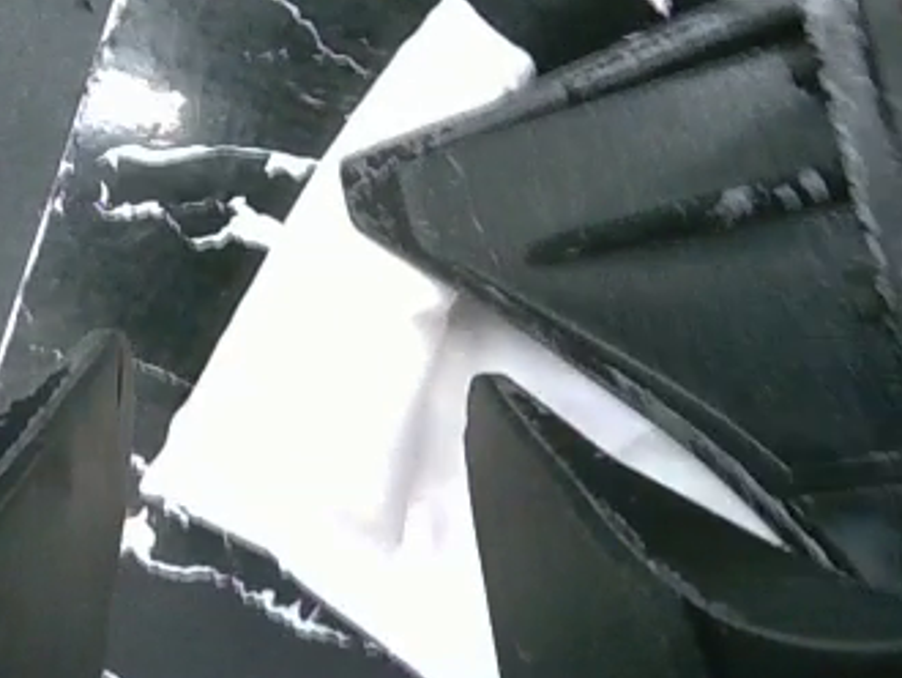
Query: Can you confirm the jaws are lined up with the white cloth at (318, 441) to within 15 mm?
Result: no
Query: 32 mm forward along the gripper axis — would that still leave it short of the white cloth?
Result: no
